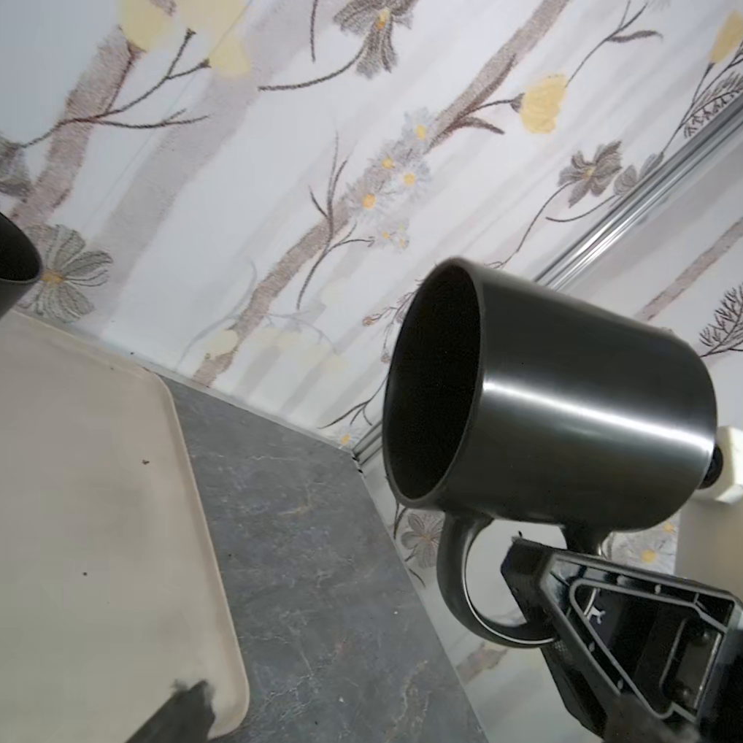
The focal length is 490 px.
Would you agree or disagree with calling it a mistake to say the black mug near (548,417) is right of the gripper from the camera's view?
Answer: Disagree
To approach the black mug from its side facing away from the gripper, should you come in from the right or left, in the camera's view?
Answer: Right
